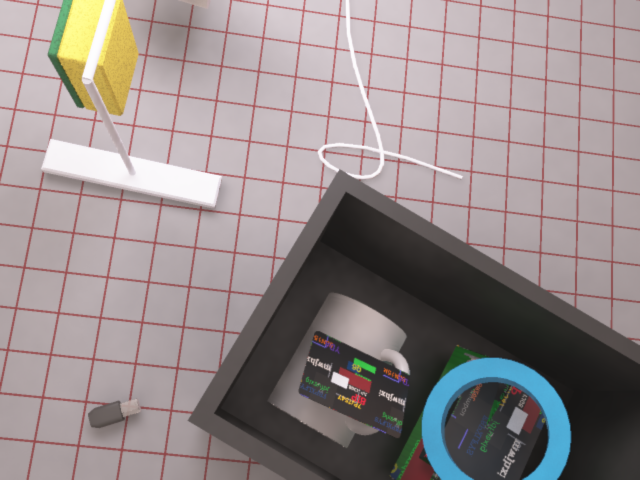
The segment joining the plug at (112, 413) and the spot at pixel (300, 280) has a length of 20.0cm.
Looking through the camera, the spot at pixel (540, 359) is about 61.8cm away.
The depth at the plug at (112, 413) is 59.6cm.
Of the spot at pixel (300, 280) and the card at (355, 384), the more distant from the viewpoint is the spot at pixel (300, 280).
